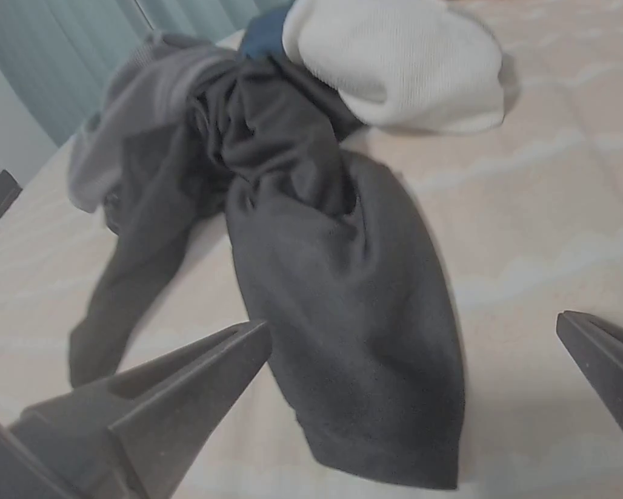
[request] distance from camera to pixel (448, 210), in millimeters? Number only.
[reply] 164
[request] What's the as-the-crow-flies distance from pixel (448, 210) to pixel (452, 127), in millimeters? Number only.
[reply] 72
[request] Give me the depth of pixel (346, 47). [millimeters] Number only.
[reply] 184
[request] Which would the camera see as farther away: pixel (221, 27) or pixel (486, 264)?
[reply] pixel (221, 27)
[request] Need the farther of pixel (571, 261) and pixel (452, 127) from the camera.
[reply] pixel (452, 127)
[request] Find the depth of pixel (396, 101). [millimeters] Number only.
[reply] 188
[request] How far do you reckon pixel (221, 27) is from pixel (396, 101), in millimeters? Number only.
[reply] 1583
